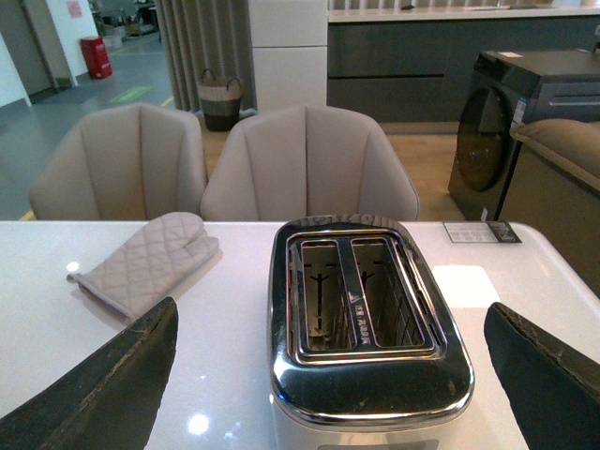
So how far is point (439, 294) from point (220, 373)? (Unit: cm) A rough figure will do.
about 30 centimeters
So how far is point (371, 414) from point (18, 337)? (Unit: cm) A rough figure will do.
about 54 centimeters
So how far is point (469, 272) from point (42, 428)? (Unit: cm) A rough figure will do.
about 68 centimeters
